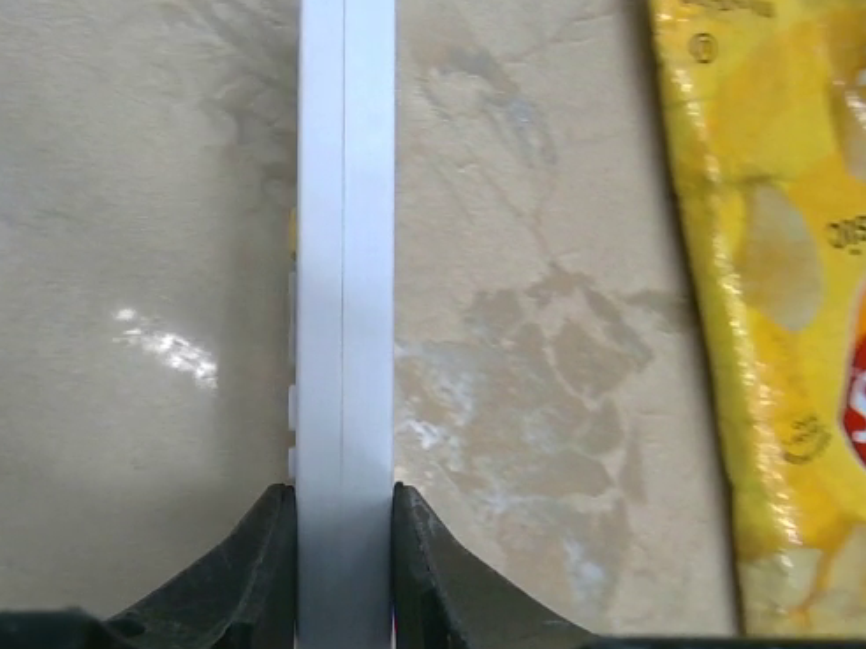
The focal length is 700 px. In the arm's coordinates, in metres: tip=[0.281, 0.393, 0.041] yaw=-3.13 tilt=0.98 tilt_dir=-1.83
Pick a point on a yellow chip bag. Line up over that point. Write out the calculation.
Yellow chip bag: at (782, 74)
Spot straight below the gripper: (345, 501)
Error right in the image ≈ 0.162 m
Error up in the image ≈ 0.136 m
Image right, in the arm's axes = (cos(yaw), sin(yaw)) = (cos(-3.13), sin(-3.13)) = (-1.000, -0.012)
Image up, in the arm's axes = (-sin(yaw), cos(yaw)) = (0.012, -1.000)
Move = error right · image right + error up · image up = 0.162 · (-1.000, -0.012) + 0.136 · (0.012, -1.000) = (-0.160, -0.138) m
Goal = tip + move = (0.281, 0.393) + (-0.160, -0.138) = (0.121, 0.255) m
Length of the move = √((-0.160)² + (-0.138)²) = 0.211 m
Lined up before the move (within 0.02 m)? 0.211 ≥ 0.02, so no
